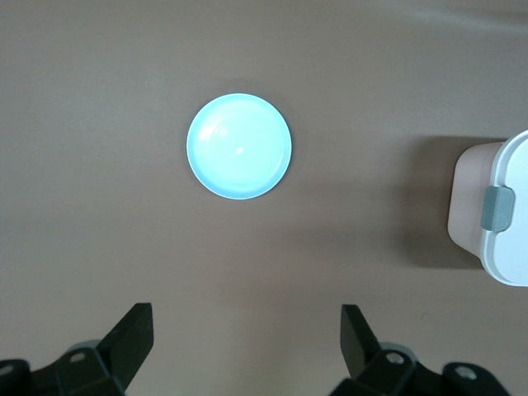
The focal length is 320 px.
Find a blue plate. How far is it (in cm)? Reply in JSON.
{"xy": [239, 139], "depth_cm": 57.9}
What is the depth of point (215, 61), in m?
0.565
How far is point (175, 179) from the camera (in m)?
0.595
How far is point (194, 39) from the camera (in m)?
0.558
